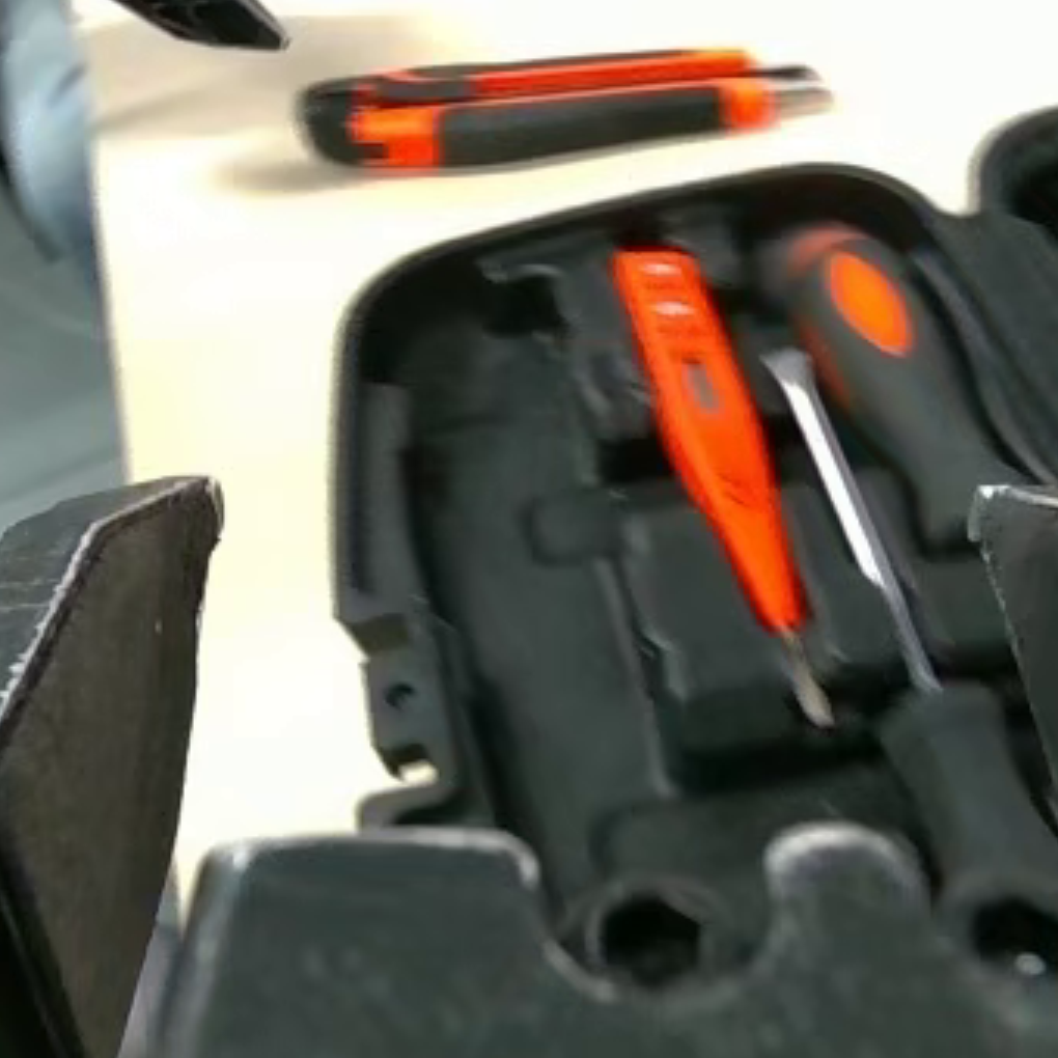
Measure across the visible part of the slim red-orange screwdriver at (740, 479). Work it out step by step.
Actual size ≈ 1.8 cm
Opposite edges: (692, 498), (774, 467)
Size in the image = √((774 - 692)² + (498 - 467)²) = 88 px
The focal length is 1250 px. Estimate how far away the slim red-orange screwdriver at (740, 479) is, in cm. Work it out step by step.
Depth = focal length · actual size / size in the image = 1250 · 1.8 / 88 = 25.6 cm
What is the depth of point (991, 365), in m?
0.251
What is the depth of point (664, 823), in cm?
21.4
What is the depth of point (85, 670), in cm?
7.1
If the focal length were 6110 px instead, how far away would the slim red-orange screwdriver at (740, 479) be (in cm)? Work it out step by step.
Depth = focal length · actual size / size in the image = 6110 · 1.8 / 88 = 125.0 cm
